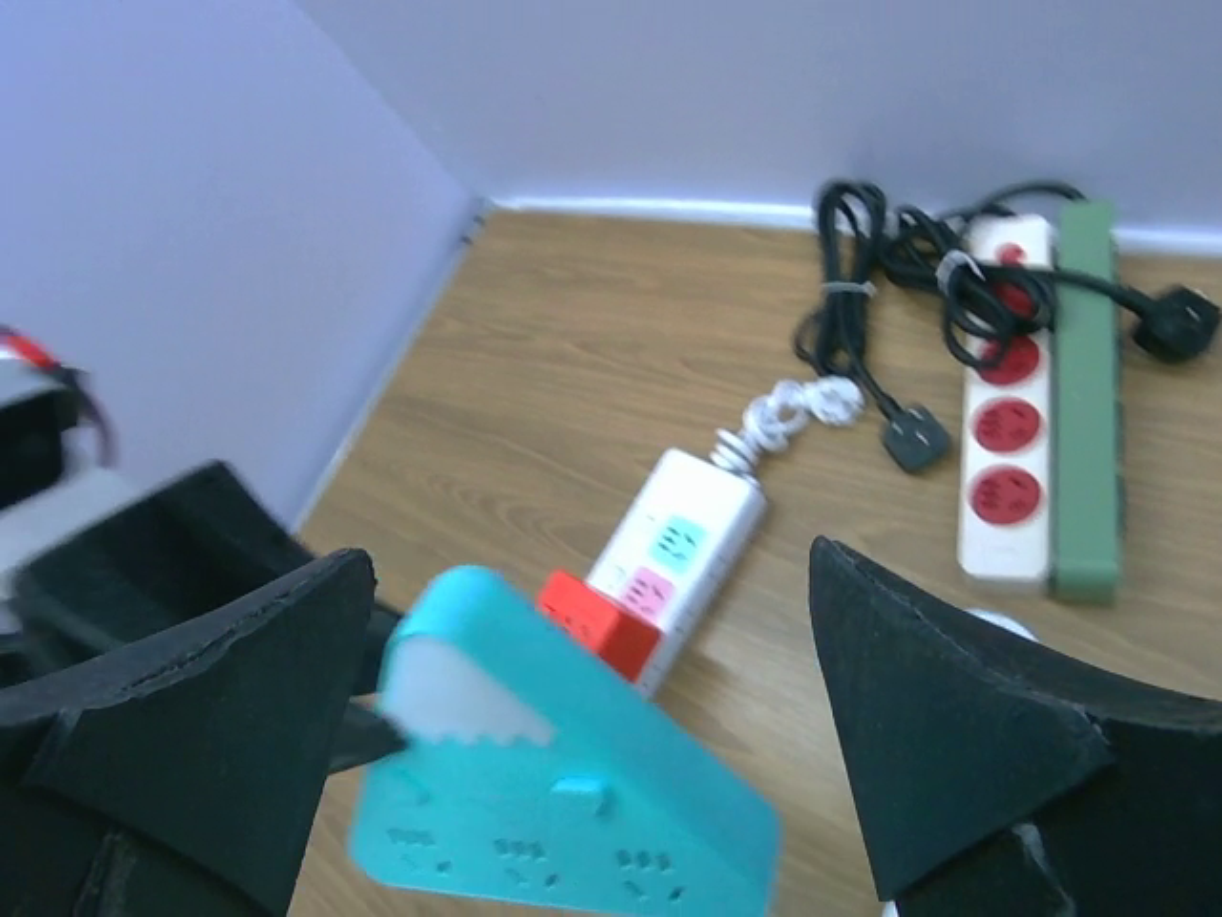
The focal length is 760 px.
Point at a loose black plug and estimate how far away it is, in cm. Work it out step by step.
Position in the image: (917, 434)
Opposite edges: (891, 416), (936, 461)
Span in the image = sqrt((936 - 891)^2 + (461 - 416)^2) = 64 px
True span: about 3.9 cm
Depth = focal length * true span / span in the image = 760 * 3.9 / 64 = 46.3 cm
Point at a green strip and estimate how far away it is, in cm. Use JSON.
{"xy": [1085, 421], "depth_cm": 40.4}
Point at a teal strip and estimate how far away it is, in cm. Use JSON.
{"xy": [573, 812], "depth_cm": 21.1}
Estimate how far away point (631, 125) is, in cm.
64.7
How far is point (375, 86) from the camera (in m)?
0.786
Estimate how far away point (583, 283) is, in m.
0.727
